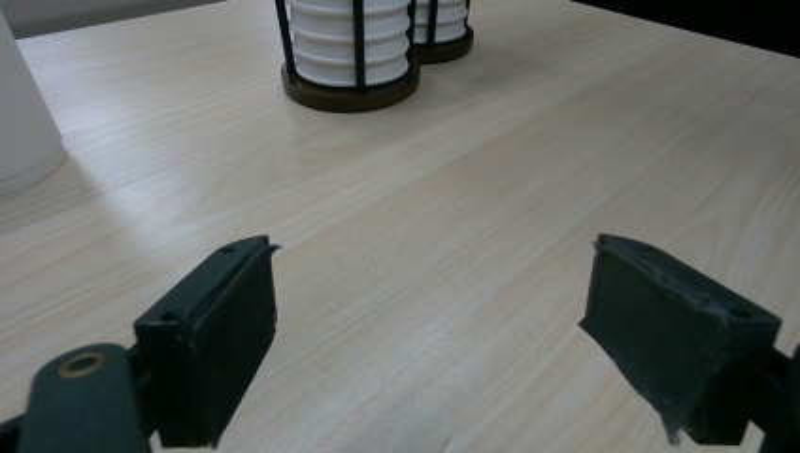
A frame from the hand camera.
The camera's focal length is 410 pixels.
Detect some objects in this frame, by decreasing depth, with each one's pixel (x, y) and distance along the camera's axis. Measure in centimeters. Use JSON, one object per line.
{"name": "white ribbed lantern", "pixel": [442, 33], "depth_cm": 34.8}
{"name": "white ribbed lantern", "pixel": [342, 55], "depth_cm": 27.2}
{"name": "white cylinder", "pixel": [321, 31], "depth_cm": 26.4}
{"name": "white cylinder", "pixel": [31, 144], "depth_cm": 22.0}

